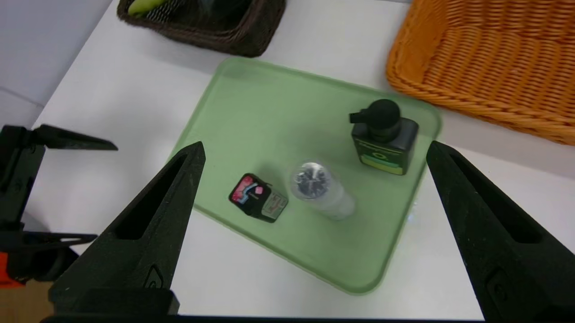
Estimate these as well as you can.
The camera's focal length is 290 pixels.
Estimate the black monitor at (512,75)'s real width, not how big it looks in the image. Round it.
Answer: The camera can't see the black monitor from here.
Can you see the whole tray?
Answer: yep
